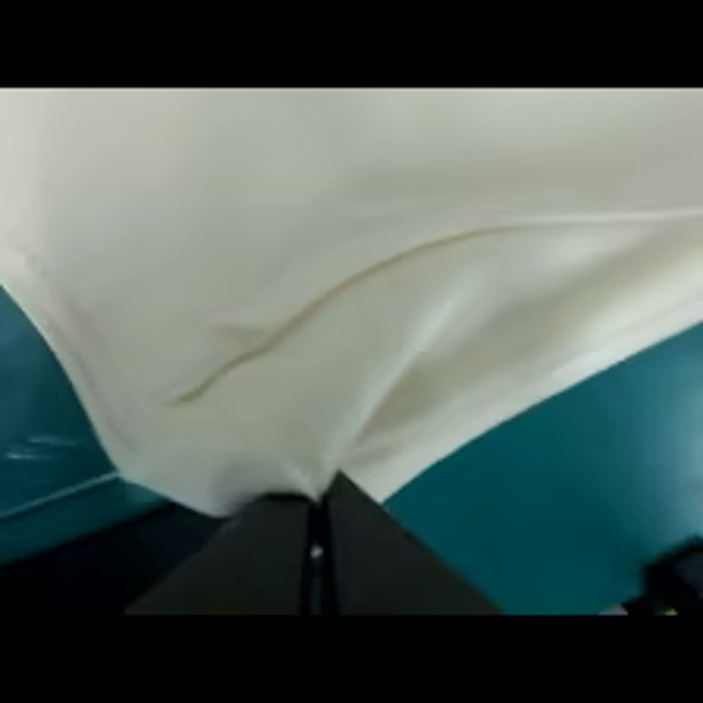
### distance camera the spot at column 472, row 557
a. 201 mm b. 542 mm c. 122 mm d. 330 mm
d.

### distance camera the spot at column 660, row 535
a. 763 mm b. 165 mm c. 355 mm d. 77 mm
c.

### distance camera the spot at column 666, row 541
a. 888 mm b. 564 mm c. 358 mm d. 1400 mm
c.

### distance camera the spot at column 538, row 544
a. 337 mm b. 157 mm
a.

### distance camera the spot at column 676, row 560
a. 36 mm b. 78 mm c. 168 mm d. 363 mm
d.

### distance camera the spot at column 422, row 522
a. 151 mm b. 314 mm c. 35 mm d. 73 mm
b.

